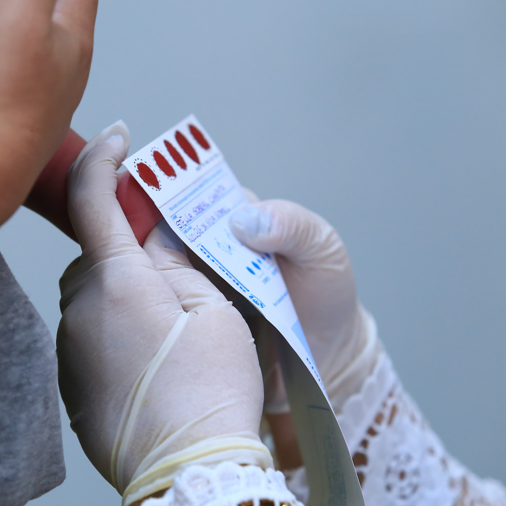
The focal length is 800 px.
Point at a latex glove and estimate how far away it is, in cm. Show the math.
Pixel: (147, 345)
Edges: (85, 147), (187, 464)
Apparent size = √((187 − 85)² + (464 − 147)²) = 333 px
Actual size ≈ 13.8 cm
Distance from the camera = focal length × actual size ÷ apparent size = 800 × 13.8 ÷ 333 = 33.2 cm
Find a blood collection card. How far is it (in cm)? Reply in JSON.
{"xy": [255, 277], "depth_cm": 38.0}
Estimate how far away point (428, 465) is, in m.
0.494
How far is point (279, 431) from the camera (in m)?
0.504
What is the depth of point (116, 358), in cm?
33.0
